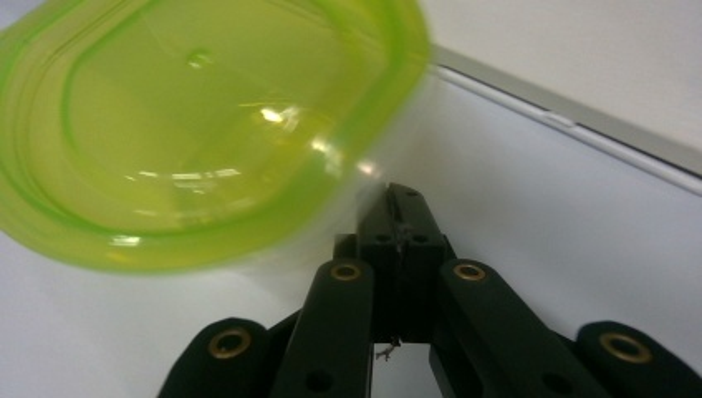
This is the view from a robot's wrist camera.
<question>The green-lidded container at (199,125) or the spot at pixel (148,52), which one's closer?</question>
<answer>the green-lidded container at (199,125)</answer>
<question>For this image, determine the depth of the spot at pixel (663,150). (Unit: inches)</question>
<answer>4.6 in</answer>
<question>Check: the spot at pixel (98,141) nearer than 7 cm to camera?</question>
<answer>nope</answer>
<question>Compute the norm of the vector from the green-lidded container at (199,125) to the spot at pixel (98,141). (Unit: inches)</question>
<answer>1.8 in</answer>
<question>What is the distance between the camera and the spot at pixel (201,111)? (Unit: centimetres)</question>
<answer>15.8 cm</answer>
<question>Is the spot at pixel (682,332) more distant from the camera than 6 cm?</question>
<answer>yep</answer>
